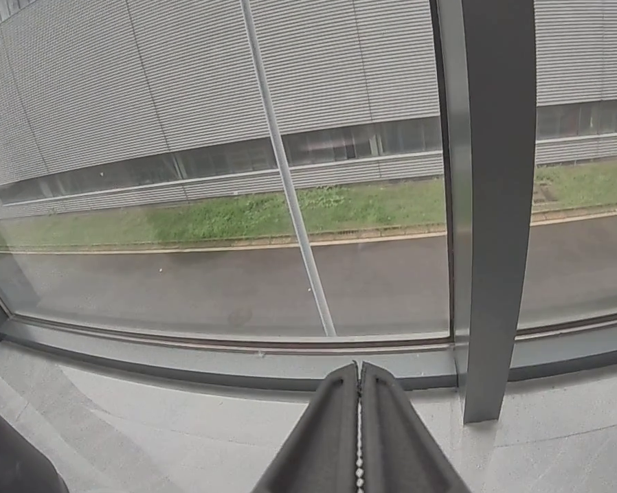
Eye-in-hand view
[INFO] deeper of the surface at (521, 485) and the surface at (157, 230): surface at (157, 230)
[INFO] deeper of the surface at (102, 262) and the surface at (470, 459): surface at (102, 262)
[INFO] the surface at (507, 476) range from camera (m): 0.47
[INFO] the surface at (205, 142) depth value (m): 0.56
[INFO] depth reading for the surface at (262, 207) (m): 0.61
